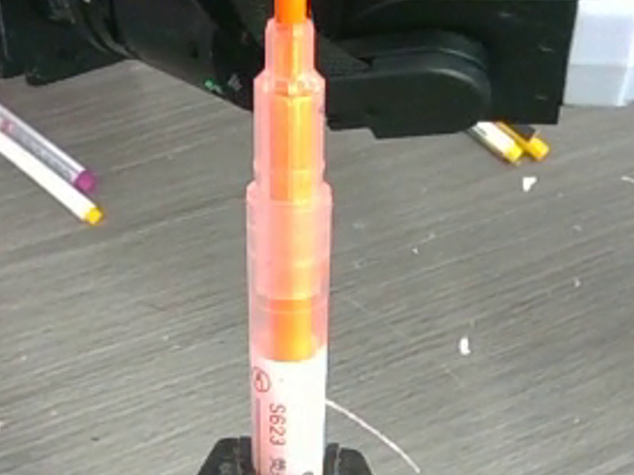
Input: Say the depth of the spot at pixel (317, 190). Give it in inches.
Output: 4.2
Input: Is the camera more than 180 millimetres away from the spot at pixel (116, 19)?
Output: Yes
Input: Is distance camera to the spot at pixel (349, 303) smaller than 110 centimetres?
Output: Yes
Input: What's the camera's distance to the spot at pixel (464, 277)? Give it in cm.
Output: 49.2
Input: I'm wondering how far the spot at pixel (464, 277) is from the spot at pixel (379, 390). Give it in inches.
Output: 3.2
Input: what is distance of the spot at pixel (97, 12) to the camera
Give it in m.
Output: 0.306
